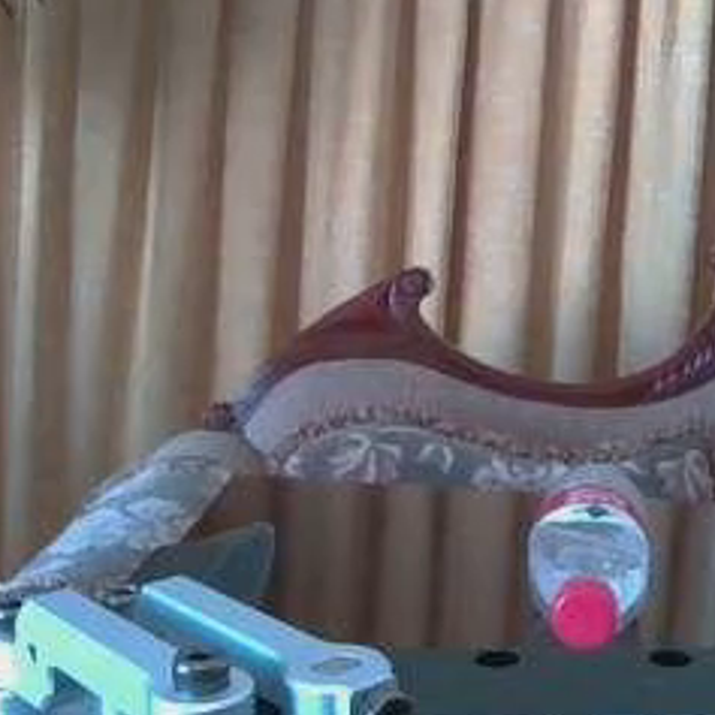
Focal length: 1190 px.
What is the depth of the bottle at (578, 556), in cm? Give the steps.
Physical size ≈ 6.5 cm
Opposite edges: (529, 556), (650, 556)
Size in the image = 650 − 529 = 121 px
Distance = focal length × physical size / size in the image = 1190 × 6.5 / 121 = 63.9 cm
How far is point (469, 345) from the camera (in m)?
2.61
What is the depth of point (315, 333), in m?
2.08
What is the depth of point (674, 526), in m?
0.82
